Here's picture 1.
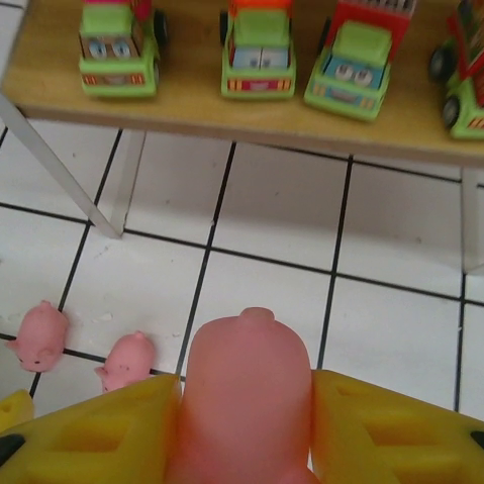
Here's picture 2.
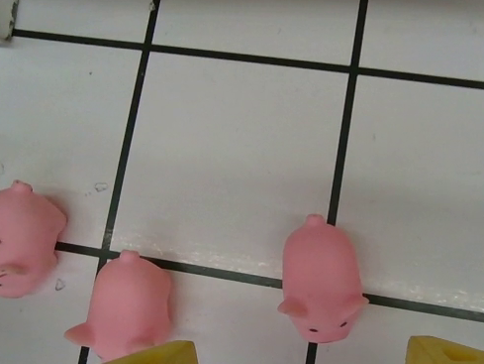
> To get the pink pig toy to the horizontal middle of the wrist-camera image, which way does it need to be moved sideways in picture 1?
right
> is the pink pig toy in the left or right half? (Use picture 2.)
right
